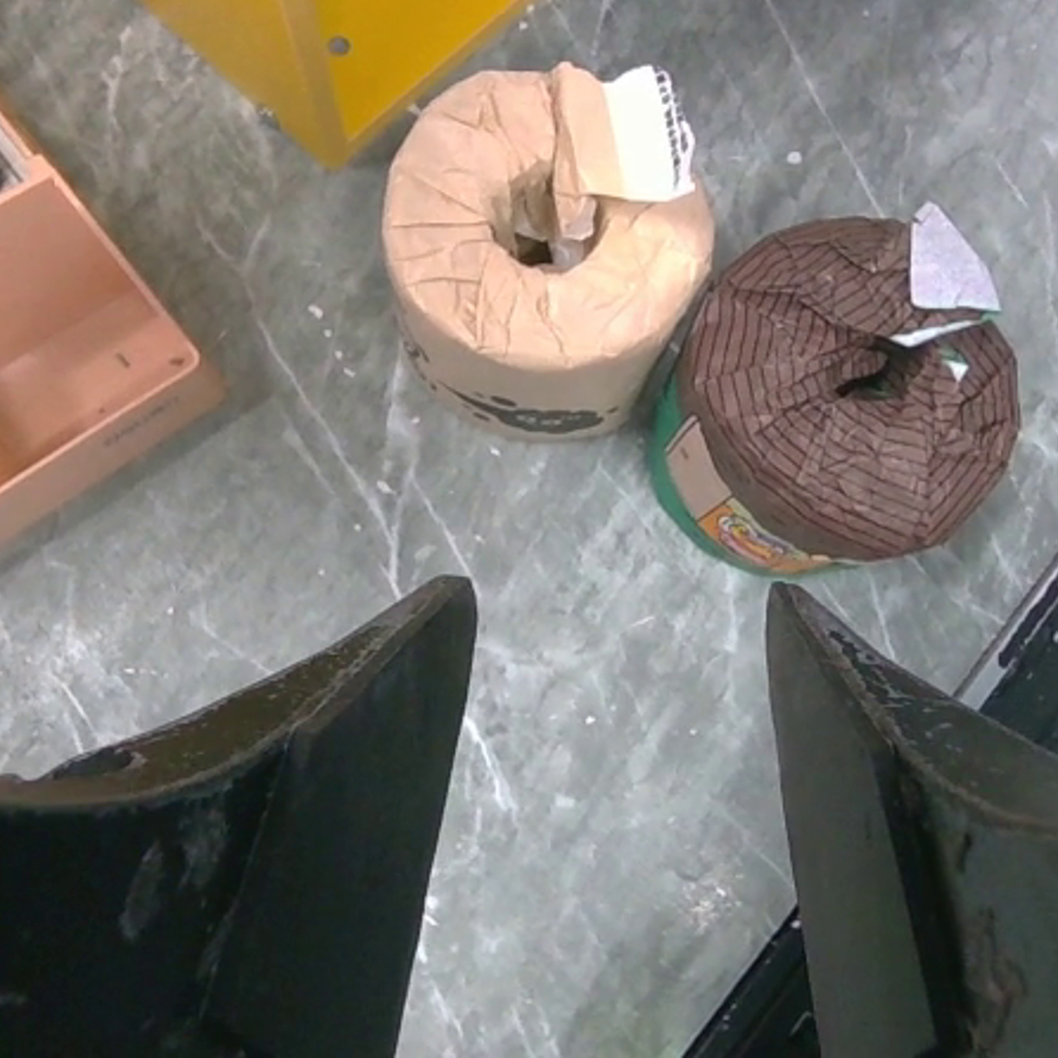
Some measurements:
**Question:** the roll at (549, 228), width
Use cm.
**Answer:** 10.6 cm.

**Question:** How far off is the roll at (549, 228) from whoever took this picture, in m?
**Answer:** 0.338 m.

